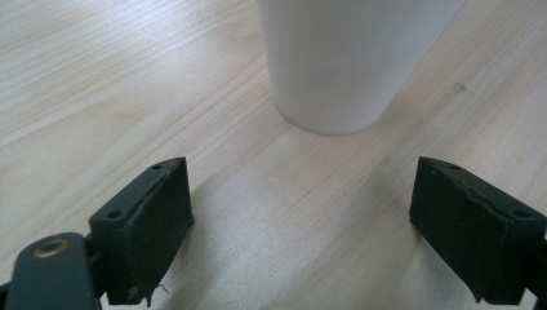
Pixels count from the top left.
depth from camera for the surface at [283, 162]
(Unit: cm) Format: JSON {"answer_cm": 12.0}
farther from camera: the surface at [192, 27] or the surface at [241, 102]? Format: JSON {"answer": "surface at [192, 27]"}
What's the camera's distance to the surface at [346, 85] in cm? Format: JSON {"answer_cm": 9.3}
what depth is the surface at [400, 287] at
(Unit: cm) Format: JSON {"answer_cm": 9.4}
